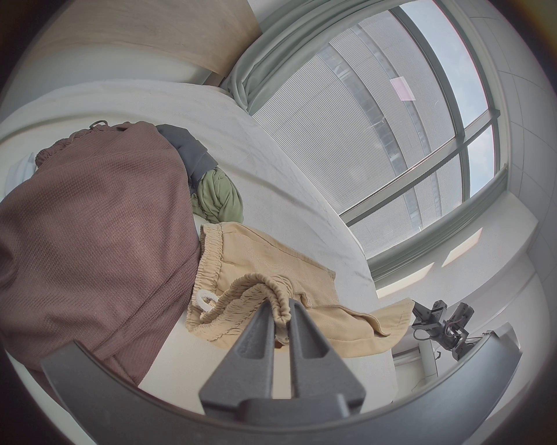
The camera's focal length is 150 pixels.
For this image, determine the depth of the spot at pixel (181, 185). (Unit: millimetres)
Estimated at 190 millimetres.
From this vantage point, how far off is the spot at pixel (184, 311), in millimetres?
Roughly 151 millimetres.
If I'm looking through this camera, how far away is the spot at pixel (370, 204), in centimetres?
It's about 134.2 centimetres away.
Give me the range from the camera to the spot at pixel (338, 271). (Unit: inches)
About 23.5 inches from the camera.
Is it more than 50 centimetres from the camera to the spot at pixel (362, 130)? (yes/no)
yes
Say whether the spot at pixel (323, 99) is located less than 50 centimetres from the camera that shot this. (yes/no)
no
